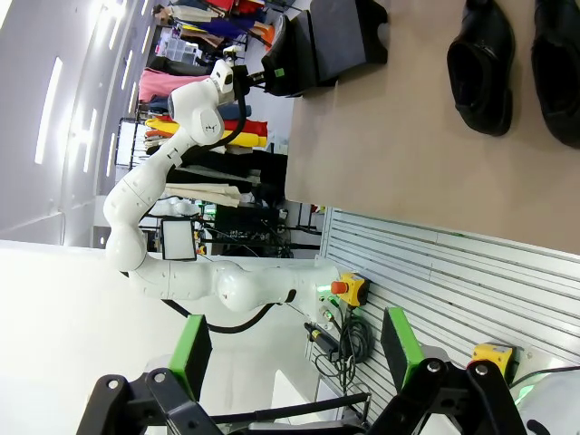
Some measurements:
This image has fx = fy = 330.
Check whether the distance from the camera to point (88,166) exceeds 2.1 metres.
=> Yes.
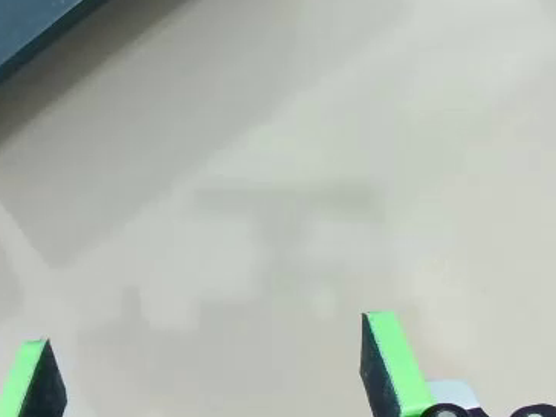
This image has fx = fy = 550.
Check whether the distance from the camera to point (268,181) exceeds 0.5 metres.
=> No.
